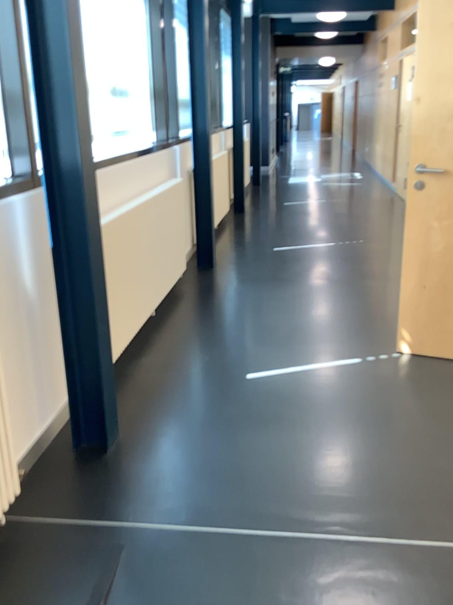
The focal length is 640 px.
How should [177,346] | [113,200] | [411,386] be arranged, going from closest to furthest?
[411,386]
[113,200]
[177,346]

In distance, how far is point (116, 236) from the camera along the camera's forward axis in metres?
3.50

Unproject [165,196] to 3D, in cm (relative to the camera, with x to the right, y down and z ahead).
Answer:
(-44, -76, 465)

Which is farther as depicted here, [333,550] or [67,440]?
[67,440]

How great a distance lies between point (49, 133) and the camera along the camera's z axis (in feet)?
7.74

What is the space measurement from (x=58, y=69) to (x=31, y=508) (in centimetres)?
157

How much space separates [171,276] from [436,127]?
2.23 meters

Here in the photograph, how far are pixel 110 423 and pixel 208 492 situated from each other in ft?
1.82

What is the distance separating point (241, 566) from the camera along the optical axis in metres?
2.02

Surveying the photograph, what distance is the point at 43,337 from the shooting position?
2599 mm

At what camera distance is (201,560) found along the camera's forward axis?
6.72 ft

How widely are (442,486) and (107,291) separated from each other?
6.00 ft

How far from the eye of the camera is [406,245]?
137 inches

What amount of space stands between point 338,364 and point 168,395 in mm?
981

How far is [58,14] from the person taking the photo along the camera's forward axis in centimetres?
224

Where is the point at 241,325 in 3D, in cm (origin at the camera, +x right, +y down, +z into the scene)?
(10, 15, 423)

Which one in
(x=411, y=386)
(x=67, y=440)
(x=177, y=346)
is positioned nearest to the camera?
(x=67, y=440)

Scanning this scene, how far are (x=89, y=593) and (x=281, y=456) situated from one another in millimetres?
1008

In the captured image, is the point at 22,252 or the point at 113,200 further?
the point at 113,200

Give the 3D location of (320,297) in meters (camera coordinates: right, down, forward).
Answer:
(0.69, -0.03, 4.70)

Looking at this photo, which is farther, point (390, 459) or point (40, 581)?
point (390, 459)

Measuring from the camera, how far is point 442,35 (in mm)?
3145

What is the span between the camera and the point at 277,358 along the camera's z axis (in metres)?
3.69
